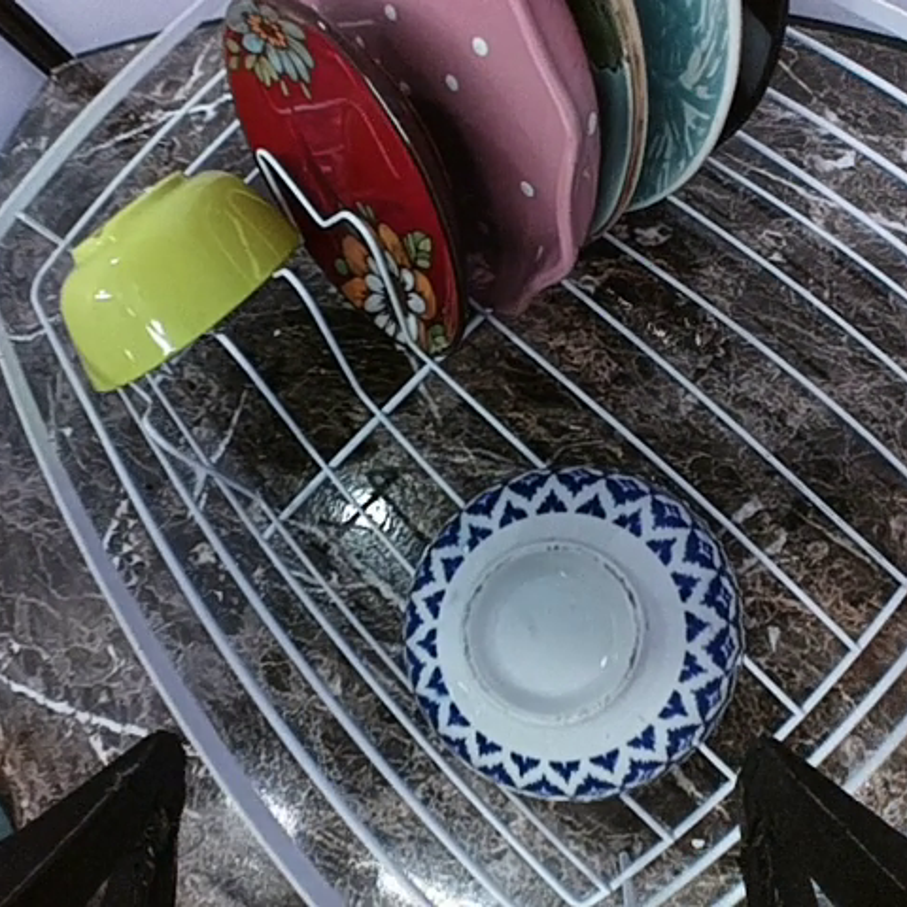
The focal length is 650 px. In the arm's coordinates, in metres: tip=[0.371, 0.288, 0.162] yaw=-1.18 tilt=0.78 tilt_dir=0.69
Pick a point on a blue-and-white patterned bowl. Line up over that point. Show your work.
Blue-and-white patterned bowl: at (573, 628)
Going straight down, the gripper lands at: (538, 729)
Offset right in the picture ≈ 0.009 m
Offset up in the picture ≈ 0.027 m
Picture right, in the arm's axes = (cos(yaw), sin(yaw)) = (cos(-1.18), sin(-1.18)) = (0.381, -0.925)
Picture up, in the arm's axes = (-sin(yaw), cos(yaw)) = (0.925, 0.381)
Move = offset right * picture right + offset up * picture up = 0.009 * (0.381, -0.925) + 0.027 * (0.925, 0.381) = (0.028, 0.002) m
New position = tip + move = (0.371, 0.288) + (0.028, 0.002) = (0.399, 0.290) m
Length of the move = sqrt(0.028^2 + 0.002^2) = 0.028 m
Already lined up (within 0.02 m)? 0.028 >= 0.02, so no
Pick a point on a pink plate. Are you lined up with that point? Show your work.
Pink plate: at (492, 70)
Going straight down, the gripper lands at: (538, 729)
Offset right in the picture ≈ 0.002 m
Offset up in the picture ≈ 0.182 m
Picture right, in the arm's axes = (cos(yaw), sin(yaw)) = (cos(-1.18), sin(-1.18)) = (0.381, -0.925)
Picture up, in the arm's axes = (-sin(yaw), cos(yaw)) = (0.925, 0.381)
Move = offset right * picture right + offset up * picture up = 0.002 * (0.381, -0.925) + 0.182 * (0.925, 0.381) = (0.169, 0.067) m
New position = tip + move = (0.371, 0.288) + (0.169, 0.067) = (0.540, 0.355) m
Length of the move = sqrt(0.169^2 + 0.067^2) = 0.182 m
Lined up (within 0.02 m)? 0.182 >= 0.02, so no
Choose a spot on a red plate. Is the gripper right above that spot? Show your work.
Red plate: at (316, 104)
Going straight down, the gripper lands at: (538, 729)
Offset right in the picture ≈ -0.069 m
Offset up in the picture ≈ 0.209 m
Picture right, in the arm's axes = (cos(yaw), sin(yaw)) = (cos(-1.18), sin(-1.18)) = (0.381, -0.925)
Picture up, in the arm's axes = (-sin(yaw), cos(yaw)) = (0.925, 0.381)
Move = offset right * picture right + offset up * picture up = -0.069 * (0.381, -0.925) + 0.209 * (0.925, 0.381) = (0.167, 0.143) m
New position = tip + move = (0.371, 0.288) + (0.167, 0.143) = (0.538, 0.431) m
Length of the move = sqrt(0.167^2 + 0.143^2) = 0.220 m
Lined up (within 0.02 m)? 0.220 >= 0.02, so no
